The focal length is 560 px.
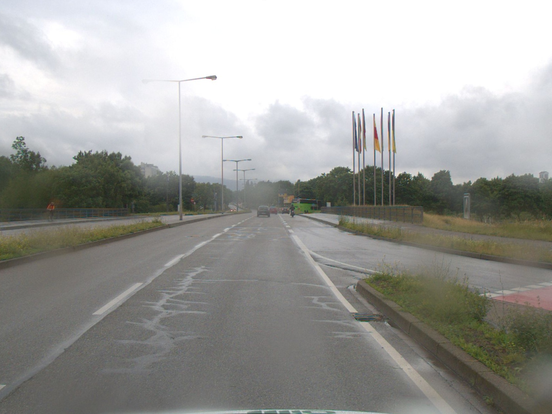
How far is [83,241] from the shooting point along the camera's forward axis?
718 inches

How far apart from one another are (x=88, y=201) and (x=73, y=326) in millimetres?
72132

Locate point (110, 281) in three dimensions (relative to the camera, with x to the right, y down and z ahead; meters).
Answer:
(-3.10, 1.33, 10.35)

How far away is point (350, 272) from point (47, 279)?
6.36 meters

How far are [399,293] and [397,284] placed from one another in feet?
3.94

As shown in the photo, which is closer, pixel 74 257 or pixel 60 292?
pixel 60 292

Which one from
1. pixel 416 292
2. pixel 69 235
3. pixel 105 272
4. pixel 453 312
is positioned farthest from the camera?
pixel 69 235

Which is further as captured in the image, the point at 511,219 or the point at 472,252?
the point at 511,219

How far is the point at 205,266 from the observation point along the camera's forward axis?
13186 millimetres

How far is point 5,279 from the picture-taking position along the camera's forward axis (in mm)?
10516

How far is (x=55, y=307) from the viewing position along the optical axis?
7777 millimetres

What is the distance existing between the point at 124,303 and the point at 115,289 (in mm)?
1122

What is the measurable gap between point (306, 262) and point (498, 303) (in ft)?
20.7

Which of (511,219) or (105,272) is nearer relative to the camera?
(105,272)

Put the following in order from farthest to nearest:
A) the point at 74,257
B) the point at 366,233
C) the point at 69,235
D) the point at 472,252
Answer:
the point at 366,233
the point at 472,252
the point at 69,235
the point at 74,257

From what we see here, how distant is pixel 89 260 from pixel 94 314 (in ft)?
22.8

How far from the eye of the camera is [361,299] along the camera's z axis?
8.90m

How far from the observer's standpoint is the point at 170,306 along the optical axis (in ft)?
26.5

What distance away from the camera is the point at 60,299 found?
28.0ft

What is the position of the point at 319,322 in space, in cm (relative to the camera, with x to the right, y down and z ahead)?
(57, 142, 722)

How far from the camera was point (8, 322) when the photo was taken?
6.85 meters

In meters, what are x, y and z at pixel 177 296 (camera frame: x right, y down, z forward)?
(-1.58, 1.37, 8.85)

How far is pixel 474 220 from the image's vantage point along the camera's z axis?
3227 cm
